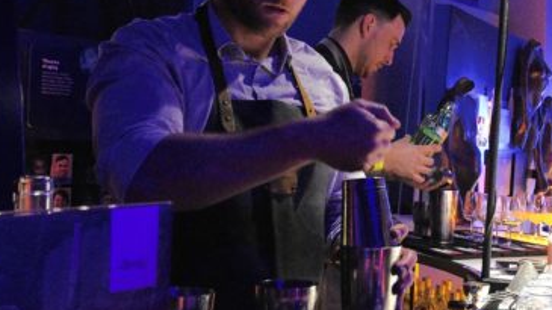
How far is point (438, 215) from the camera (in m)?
3.30
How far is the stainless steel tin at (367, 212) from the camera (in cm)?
130.0
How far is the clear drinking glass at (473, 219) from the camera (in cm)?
410.2
